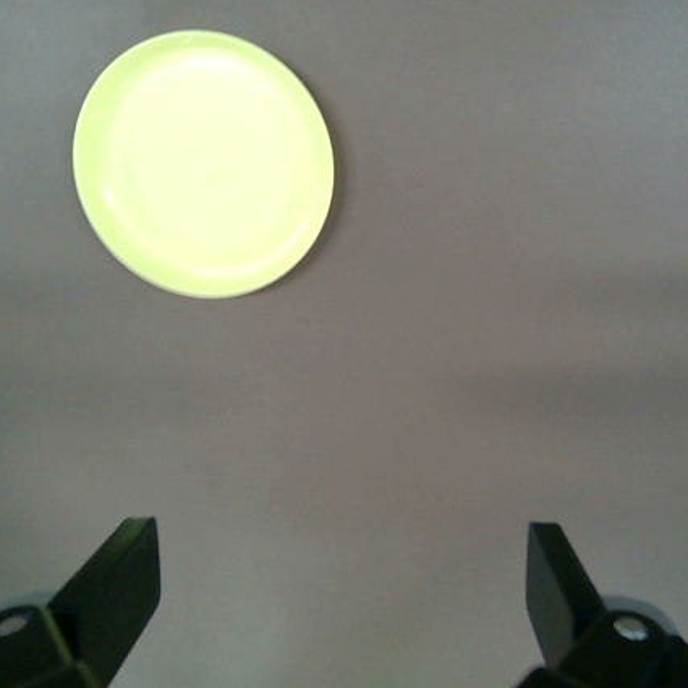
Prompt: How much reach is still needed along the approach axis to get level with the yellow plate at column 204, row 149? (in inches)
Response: About 12.2 inches along the axis.

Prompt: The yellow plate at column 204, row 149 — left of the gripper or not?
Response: yes

